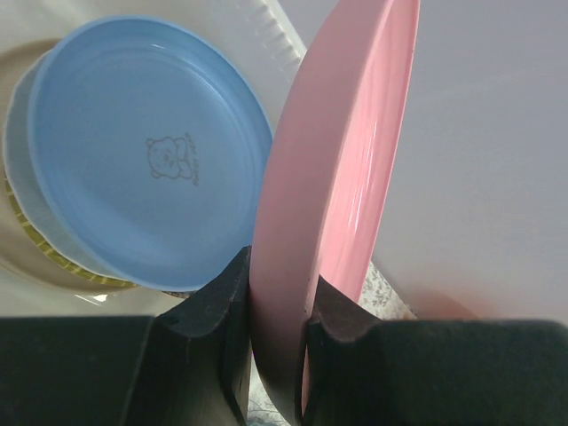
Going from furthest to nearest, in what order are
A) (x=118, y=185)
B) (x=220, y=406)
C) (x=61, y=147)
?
(x=118, y=185)
(x=61, y=147)
(x=220, y=406)

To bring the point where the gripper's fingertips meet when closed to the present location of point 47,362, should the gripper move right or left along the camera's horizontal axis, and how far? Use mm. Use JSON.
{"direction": "left", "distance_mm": 19}

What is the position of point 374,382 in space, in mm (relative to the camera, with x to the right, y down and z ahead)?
(11, 18, 38)

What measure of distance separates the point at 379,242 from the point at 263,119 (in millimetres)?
390

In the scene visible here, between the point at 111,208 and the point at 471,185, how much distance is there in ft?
1.350

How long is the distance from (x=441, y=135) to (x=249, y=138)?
22.8 cm

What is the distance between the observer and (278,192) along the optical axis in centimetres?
8.9

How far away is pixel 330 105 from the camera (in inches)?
3.23

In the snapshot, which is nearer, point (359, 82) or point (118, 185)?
point (359, 82)

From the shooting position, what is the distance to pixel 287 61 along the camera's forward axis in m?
0.290

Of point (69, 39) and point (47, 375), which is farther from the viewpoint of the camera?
point (69, 39)

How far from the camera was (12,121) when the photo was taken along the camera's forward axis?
0.201 metres

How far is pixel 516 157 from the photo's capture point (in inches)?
14.76

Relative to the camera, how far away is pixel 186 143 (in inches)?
10.72

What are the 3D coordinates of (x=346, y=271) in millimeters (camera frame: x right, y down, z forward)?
(47, 37, 236)

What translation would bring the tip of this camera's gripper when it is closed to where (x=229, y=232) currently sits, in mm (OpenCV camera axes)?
(-37, -5, 134)

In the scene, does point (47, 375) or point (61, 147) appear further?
point (61, 147)

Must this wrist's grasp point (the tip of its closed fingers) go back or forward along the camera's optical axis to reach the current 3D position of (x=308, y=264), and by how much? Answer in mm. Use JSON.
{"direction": "back", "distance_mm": 67}

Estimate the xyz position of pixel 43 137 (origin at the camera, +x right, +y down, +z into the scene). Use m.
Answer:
(-0.133, -0.045, 0.195)

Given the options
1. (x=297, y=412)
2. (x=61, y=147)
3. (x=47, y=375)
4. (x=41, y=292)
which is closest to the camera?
(x=47, y=375)

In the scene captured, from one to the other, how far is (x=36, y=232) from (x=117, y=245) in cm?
5.6

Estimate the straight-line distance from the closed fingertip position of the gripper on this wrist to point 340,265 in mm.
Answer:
93

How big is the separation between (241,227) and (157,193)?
0.075 m

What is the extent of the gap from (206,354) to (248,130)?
0.901 ft

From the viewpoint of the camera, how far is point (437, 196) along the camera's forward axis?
0.477 metres

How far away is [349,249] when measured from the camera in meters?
0.238

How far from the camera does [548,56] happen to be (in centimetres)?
28.5
